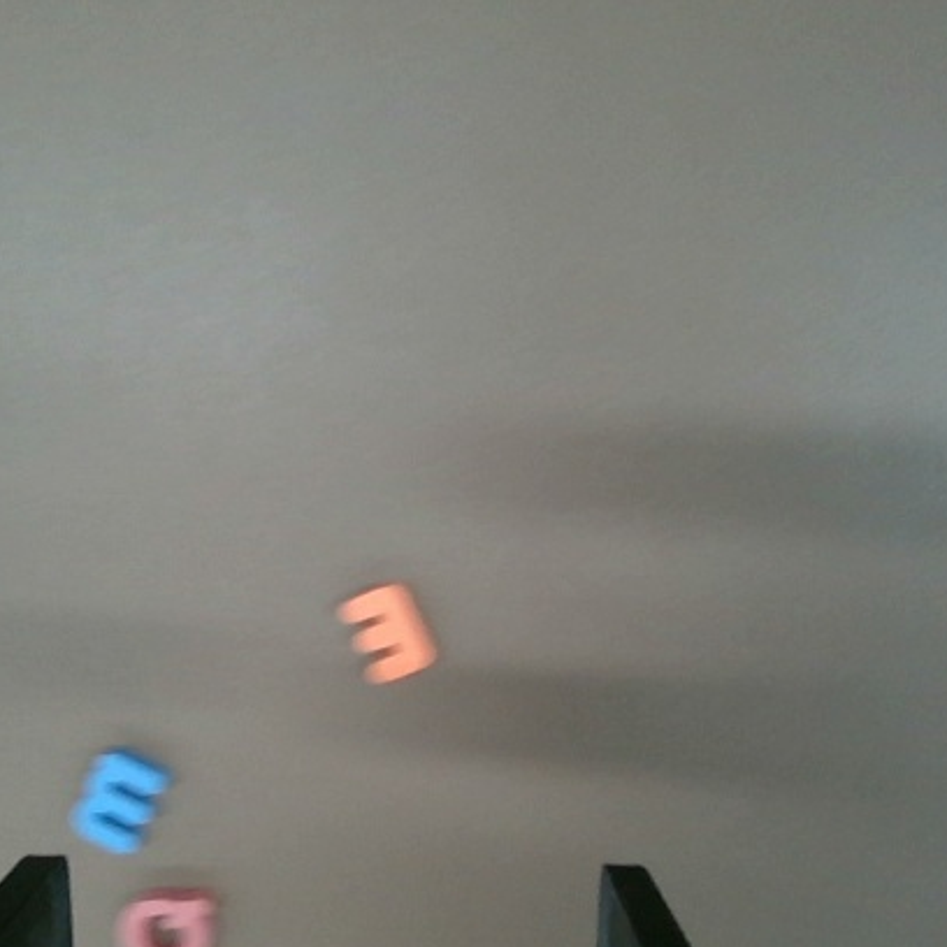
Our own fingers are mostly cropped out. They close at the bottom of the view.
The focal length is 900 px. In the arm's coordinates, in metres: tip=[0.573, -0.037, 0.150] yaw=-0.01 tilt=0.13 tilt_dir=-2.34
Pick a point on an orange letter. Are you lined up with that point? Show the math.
Orange letter: pixel (393, 632)
Spot straight below the gripper: (400, 670)
Offset right in the image ≈ -0.002 m
Offset up in the image ≈ 0.014 m
Image right, in the arm's axes = (cos(yaw), sin(yaw)) = (cos(-0.01), sin(-0.01)) = (1.000, -0.010)
Image up, in the arm's axes = (-sin(yaw), cos(yaw)) = (0.010, 1.000)
Move = offset right · image right + offset up · image up = -0.002 · (1.000, -0.010) + 0.014 · (0.010, 1.000) = (-0.002, 0.014) m
Goal = tip + move = (0.573, -0.037) + (-0.002, 0.014) = (0.571, -0.023) m
Distance to move = √((-0.002)² + 0.014²) = 0.014 m
Lined up (within 0.02 m)? 0.014 < 0.02, so yes
